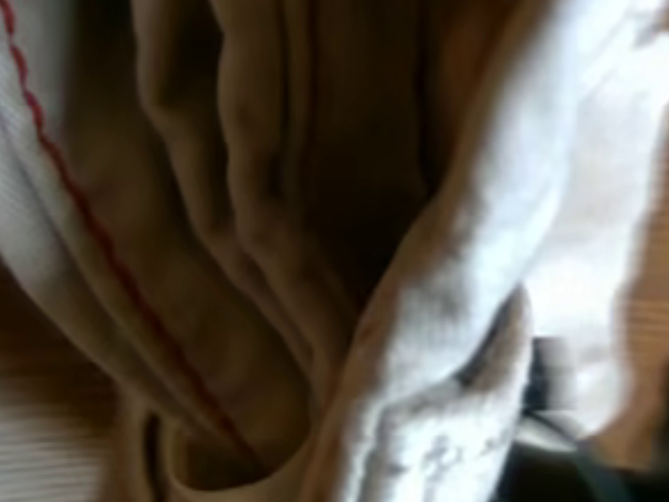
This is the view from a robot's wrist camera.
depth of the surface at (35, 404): 262 millimeters
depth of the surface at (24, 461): 265 millimeters
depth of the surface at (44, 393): 262 millimeters
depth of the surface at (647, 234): 501 millimeters
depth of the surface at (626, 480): 260 millimeters
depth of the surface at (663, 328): 557 millimeters
